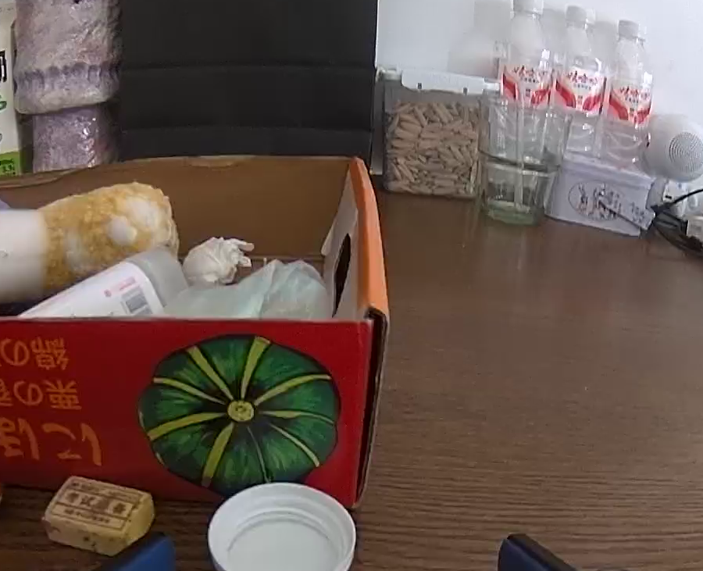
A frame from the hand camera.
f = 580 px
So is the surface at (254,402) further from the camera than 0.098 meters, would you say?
Yes.

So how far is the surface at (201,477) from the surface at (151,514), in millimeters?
roughly 21 millimeters

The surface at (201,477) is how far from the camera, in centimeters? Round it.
The surface at (201,477) sits about 17 centimeters away.

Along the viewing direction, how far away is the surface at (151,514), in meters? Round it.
Somewhere near 0.17 meters.

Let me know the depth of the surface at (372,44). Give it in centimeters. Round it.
That's 52 centimeters.

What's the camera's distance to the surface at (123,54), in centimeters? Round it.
Maybe 53 centimeters.

